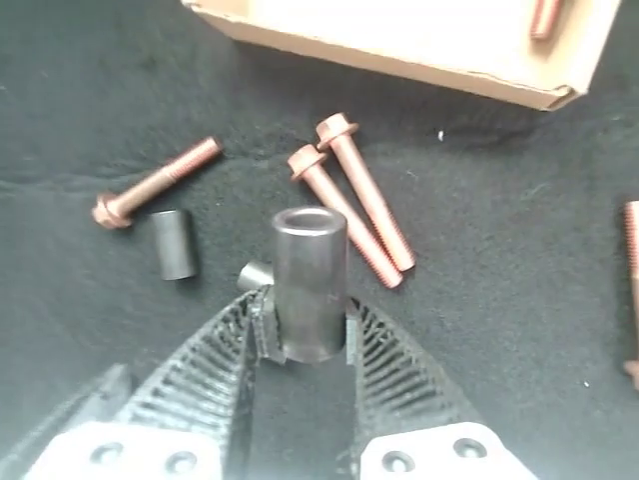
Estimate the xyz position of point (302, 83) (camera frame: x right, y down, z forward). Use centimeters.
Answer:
(-0.6, -7.3, 22.1)

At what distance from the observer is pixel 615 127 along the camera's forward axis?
0.18 m

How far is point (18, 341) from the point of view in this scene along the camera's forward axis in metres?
0.29

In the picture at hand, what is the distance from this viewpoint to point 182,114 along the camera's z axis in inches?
9.41

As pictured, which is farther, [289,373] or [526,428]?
[289,373]

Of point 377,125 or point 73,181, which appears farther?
point 73,181

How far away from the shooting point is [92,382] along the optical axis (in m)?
0.28

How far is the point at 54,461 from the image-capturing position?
0.07 m

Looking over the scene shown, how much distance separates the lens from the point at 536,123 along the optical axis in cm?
19.3

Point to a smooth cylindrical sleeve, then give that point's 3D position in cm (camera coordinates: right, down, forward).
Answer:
(310,281), at (-0.1, 1.3, 11.7)

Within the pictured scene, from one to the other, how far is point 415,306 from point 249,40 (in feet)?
0.49

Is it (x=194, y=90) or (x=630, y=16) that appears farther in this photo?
(x=194, y=90)

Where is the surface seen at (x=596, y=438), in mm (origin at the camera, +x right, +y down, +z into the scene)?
(123, 90, 198)

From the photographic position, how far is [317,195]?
225mm

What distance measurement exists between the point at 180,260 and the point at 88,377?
10.9 centimetres

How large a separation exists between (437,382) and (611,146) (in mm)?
148

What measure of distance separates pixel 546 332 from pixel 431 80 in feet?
0.40

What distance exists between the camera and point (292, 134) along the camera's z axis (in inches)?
8.86
